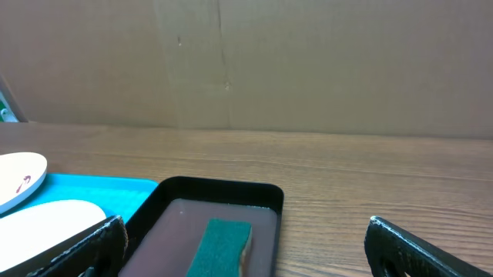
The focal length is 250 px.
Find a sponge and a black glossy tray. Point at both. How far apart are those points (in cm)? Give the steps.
Sponge: at (218, 261), depth ≈ 25.6 cm
Black glossy tray: at (189, 200), depth ≈ 39.2 cm
Gap in the image plane ≈ 6.7 cm
Depth gap = 39.2 − 25.6 = 13.6 cm
Straight-line distance = √(gap in the image plane² + depth gap²) = √(6.7² + 13.6²) = 15.2 cm
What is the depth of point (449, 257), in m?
0.06
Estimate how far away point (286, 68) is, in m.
0.56
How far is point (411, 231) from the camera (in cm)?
31.9
